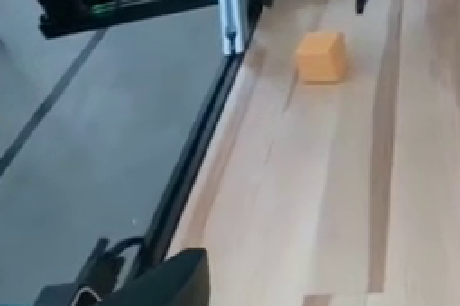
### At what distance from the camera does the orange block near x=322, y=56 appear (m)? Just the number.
0.443

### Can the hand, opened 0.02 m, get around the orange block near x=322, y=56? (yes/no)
no

